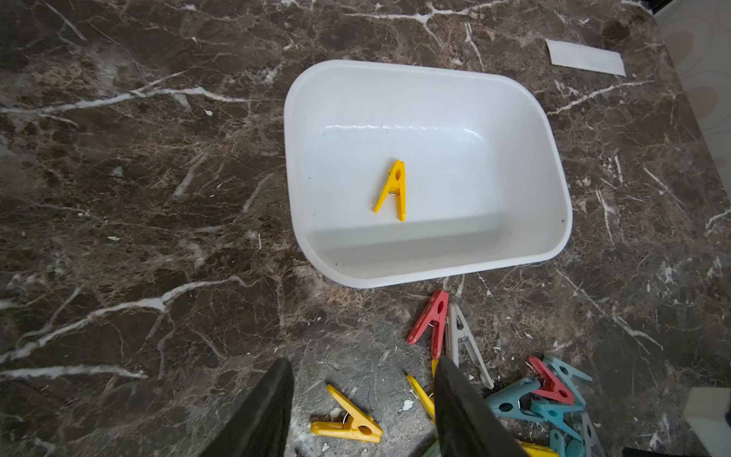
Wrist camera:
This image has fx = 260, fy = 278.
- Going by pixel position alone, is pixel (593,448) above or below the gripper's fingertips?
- In the image, pixel (593,448) is below the gripper's fingertips.
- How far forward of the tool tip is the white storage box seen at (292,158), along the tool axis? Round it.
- 11 centimeters along the approach axis.
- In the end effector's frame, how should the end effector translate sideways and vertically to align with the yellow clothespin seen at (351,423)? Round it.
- The sideways and vertical offset from the gripper's axis to the yellow clothespin seen at (351,423) is 1 centimeter to the left and 13 centimeters down.
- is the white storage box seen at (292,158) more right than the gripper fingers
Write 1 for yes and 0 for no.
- 0
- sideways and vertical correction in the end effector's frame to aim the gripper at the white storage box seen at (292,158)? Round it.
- To center the white storage box seen at (292,158) on the tool axis, the gripper moves 5 centimeters left and 5 centimeters up.
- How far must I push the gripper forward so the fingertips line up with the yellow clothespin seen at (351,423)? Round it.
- The yellow clothespin seen at (351,423) is 5 centimeters ahead.
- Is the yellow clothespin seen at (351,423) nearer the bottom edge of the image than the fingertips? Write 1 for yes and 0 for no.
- 1.
